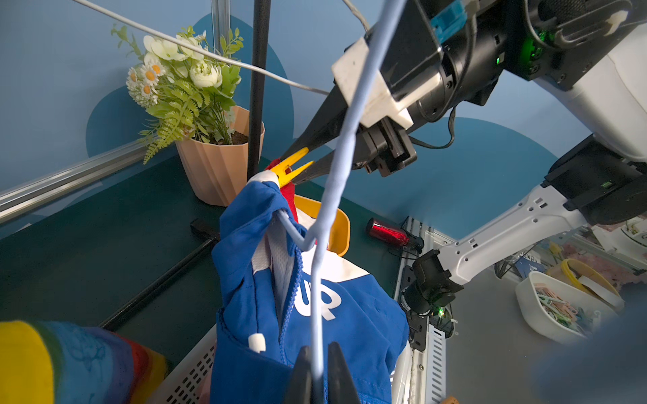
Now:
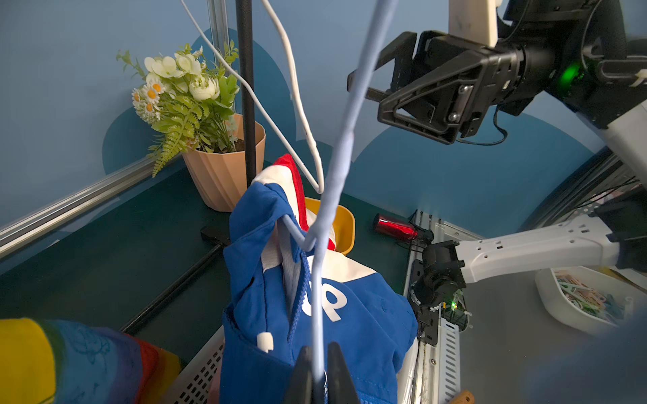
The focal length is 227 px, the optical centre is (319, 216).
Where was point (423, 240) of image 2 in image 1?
[414, 246]
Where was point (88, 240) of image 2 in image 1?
[65, 226]
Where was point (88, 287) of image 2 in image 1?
[63, 277]
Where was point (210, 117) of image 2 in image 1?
[210, 106]
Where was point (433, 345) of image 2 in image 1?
[421, 351]
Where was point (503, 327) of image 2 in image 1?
[486, 335]
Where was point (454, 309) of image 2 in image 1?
[441, 316]
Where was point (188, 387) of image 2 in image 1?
[175, 390]
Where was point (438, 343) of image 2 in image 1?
[426, 349]
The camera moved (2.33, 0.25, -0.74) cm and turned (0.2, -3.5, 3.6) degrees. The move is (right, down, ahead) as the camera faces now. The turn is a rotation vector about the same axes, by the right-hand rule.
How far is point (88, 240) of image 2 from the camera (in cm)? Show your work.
In image 1: (65, 226)
Lens distortion: small
Corrected for the turn = (65, 226) rotated by (-0.2, 3.5, -3.6) degrees = (95, 241)
Parallax in x = 95 - 88 = 7 px, too small to triangulate
Depth: about 48.0 cm
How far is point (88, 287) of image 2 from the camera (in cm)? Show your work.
In image 1: (63, 277)
Lens distortion: small
Corrected for the turn = (63, 277) rotated by (-0.2, 3.5, -3.6) degrees = (96, 289)
Parallax in x = 96 - 88 = 8 px, too small to triangulate
Depth: about 41.8 cm
